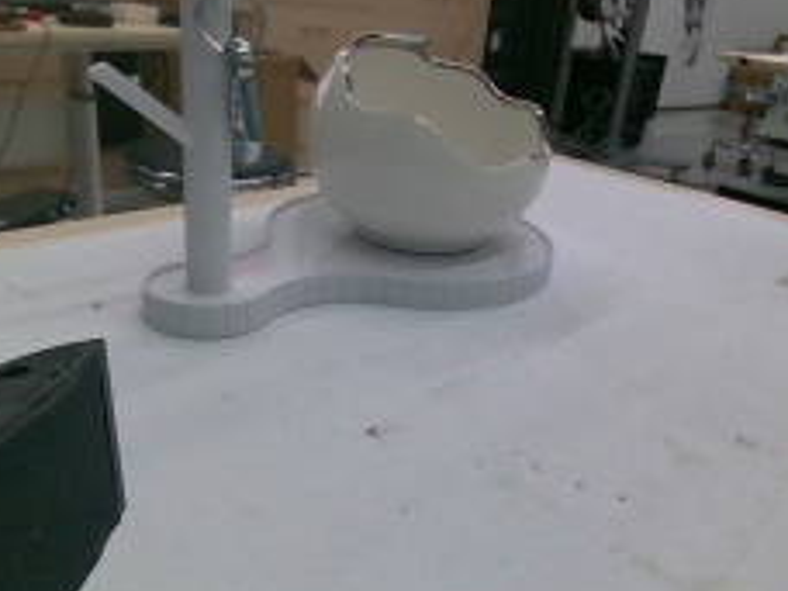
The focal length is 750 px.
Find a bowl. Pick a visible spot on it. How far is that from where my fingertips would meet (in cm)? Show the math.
Where the fingertips would meet: pixel (465, 381), depth ≈ 11.4 cm
Bowl: pixel (430, 150), depth ≈ 36.0 cm
Forward = object depth - fingertip depth = 36.0 - 11.4 = 24.6 cm
Right of the fingertips ≈ 0.4 cm
Down from the fingertips ≈ -9.5 cm
Distance = √(forward² + right² + down²) = √(24.6² + 0.4² + (-9.5)²) = 26.4 cm
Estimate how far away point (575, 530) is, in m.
0.232
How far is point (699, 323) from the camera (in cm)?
39.8
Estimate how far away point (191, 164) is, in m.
0.312
